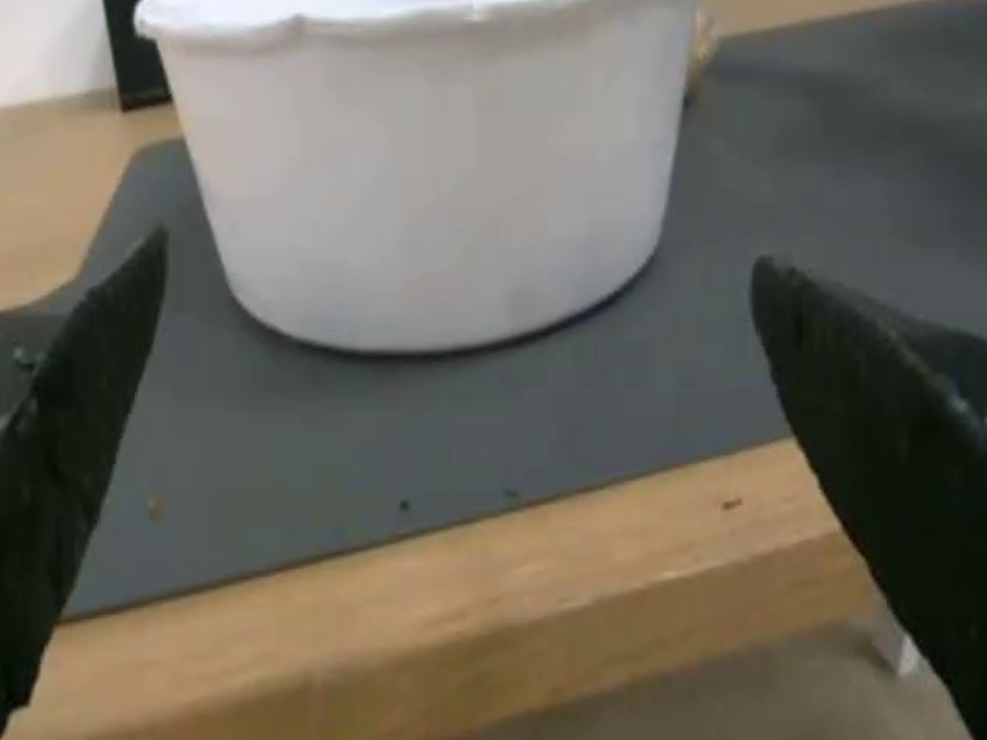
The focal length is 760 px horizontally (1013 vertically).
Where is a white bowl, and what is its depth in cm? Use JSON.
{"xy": [431, 121], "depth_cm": 22.3}
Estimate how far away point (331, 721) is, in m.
0.184
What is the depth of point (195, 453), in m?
0.243
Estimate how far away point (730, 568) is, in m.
0.188
